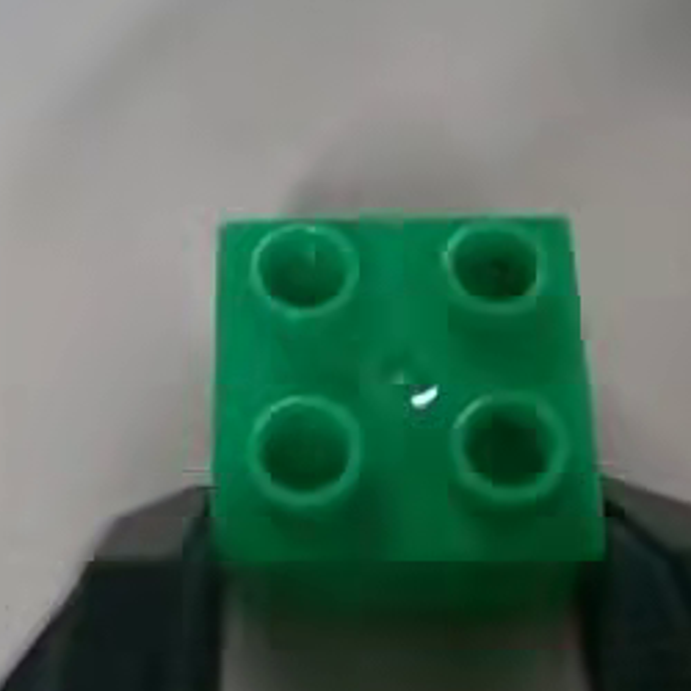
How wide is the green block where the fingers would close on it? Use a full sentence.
Edge to edge, the green block spans 1.2 inches.
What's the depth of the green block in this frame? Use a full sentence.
The estimated depth of the green block from the camera is 3.4 inches.
